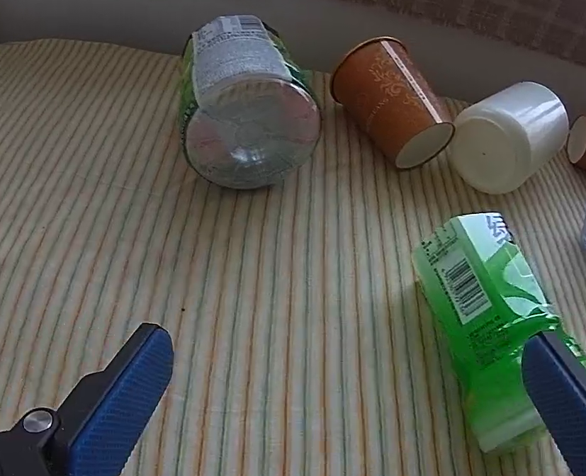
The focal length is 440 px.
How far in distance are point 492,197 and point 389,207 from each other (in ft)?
0.304

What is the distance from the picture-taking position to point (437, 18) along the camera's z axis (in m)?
0.367

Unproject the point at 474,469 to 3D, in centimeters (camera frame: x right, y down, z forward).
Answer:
(8.6, 11.8, 18.2)

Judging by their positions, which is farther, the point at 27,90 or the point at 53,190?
the point at 27,90

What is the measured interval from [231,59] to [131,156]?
0.327 ft

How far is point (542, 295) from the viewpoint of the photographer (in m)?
0.184

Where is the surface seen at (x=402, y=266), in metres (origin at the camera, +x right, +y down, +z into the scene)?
(0.065, 0.018, 0.256)

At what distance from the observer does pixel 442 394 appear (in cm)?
20.7

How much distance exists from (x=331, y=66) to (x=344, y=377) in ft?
1.051

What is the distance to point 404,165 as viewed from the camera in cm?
30.2

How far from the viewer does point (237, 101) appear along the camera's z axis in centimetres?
21.9

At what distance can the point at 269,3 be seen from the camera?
367mm

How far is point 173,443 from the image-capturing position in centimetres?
17.3

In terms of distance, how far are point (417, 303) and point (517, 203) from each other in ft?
0.469

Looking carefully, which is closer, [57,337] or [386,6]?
[57,337]

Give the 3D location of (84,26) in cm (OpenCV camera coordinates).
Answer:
(-22.0, -20.9, 37.3)

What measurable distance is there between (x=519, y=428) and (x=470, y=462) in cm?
4.2

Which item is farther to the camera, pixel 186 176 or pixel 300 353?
pixel 186 176

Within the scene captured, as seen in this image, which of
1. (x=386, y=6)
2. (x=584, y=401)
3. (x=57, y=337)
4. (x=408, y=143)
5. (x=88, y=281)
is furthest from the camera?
(x=386, y=6)

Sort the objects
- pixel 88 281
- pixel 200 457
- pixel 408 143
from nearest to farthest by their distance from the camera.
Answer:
1. pixel 200 457
2. pixel 88 281
3. pixel 408 143

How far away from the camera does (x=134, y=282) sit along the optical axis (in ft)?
0.721

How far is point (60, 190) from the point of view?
24.6 cm

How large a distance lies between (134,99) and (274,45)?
12.9cm
